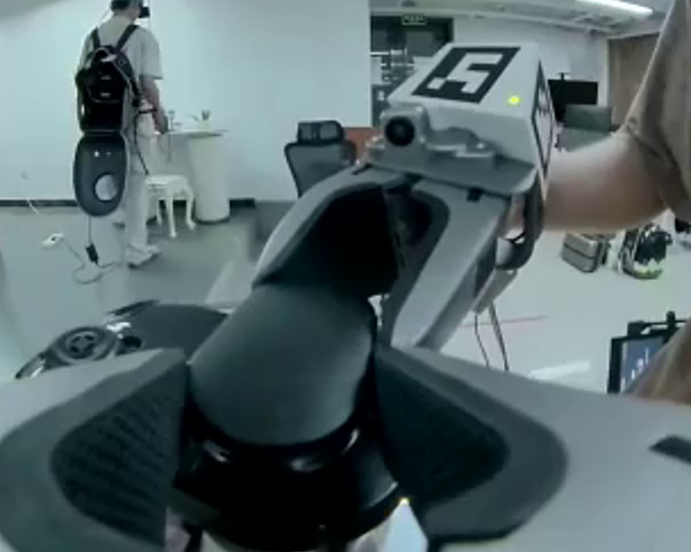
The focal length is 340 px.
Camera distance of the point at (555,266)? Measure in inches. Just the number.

101.3

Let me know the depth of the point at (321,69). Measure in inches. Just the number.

99.8

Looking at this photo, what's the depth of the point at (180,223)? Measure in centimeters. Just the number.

256.5

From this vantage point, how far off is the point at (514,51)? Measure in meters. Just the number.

0.163

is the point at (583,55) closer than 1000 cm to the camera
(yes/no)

Yes.

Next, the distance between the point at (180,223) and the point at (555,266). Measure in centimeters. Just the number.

298.8

